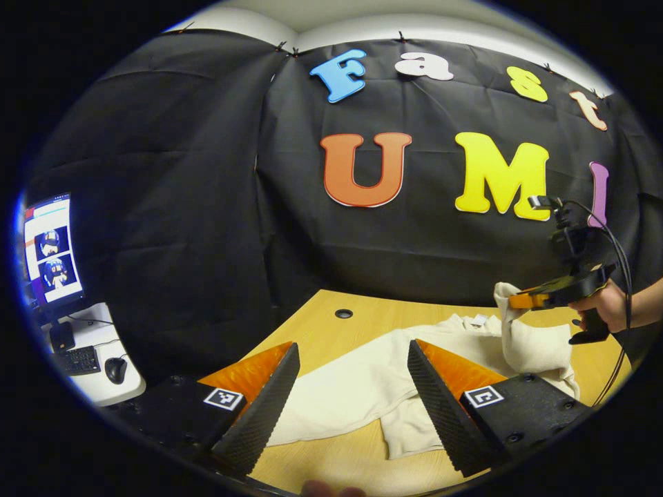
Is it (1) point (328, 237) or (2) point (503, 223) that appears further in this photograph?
(1) point (328, 237)

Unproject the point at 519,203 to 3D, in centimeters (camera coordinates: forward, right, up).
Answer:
(51.2, 60.1, 17.3)

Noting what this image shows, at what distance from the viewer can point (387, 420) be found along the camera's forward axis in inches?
8.81

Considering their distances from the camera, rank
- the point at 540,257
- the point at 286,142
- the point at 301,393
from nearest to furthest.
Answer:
the point at 301,393 → the point at 540,257 → the point at 286,142

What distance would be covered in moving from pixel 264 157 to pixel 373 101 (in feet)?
1.57

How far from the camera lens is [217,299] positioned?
2.403 feet

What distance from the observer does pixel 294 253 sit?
0.86 m

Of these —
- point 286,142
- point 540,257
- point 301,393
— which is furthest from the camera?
point 286,142

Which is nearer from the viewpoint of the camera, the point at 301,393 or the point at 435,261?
the point at 301,393

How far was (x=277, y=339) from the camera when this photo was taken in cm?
47.4

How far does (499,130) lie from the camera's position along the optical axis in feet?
1.58

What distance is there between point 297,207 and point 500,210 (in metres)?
0.70

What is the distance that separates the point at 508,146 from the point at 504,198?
8.52 inches

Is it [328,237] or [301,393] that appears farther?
[328,237]

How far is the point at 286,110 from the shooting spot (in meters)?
0.71

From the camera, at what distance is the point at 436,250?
66.3 centimetres

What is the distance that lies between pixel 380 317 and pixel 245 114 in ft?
3.12

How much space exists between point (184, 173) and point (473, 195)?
3.109ft

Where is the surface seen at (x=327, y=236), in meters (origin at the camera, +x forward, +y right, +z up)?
(0.790, -0.014, 0.049)

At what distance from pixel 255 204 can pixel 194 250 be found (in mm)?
302

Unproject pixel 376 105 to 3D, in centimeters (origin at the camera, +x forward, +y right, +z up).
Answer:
(63.8, 14.5, 59.9)

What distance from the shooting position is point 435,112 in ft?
1.85

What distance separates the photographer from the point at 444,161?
59.1cm
